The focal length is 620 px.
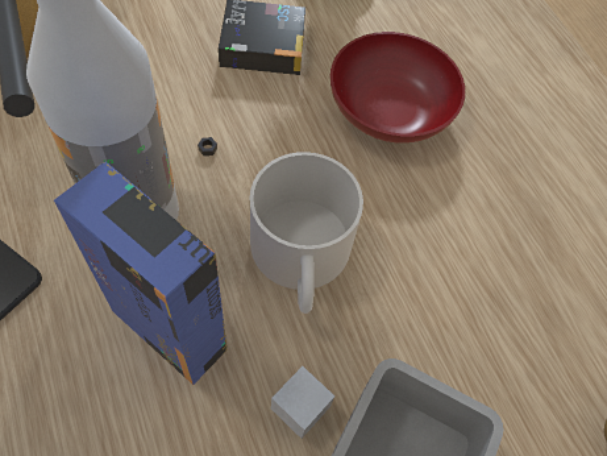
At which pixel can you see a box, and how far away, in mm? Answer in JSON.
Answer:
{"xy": [262, 37], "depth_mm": 653}

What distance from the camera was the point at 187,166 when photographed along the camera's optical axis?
0.602 meters

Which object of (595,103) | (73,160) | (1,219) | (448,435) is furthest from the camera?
(595,103)

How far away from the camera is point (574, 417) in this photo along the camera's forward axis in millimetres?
508

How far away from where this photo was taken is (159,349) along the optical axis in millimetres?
493

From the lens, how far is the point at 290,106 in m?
0.647

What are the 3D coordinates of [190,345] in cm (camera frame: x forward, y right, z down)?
(43.3, -7.7, 8.0)

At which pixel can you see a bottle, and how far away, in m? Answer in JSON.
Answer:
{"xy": [87, 61], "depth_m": 0.376}

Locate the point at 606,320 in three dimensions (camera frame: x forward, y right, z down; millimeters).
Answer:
(551, 273, 84)

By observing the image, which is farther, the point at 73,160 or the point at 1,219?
the point at 1,219

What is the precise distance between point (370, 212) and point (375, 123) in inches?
4.15

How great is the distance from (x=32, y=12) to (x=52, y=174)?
6.39 inches

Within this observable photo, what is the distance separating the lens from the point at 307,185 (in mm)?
563

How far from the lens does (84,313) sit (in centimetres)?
52.6

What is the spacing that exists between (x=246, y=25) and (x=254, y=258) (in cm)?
26.4

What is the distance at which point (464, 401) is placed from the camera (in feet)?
1.455

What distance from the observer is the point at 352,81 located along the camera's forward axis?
25.76 inches

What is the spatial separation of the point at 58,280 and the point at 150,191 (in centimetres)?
12.0

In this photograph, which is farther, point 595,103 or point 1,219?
point 595,103
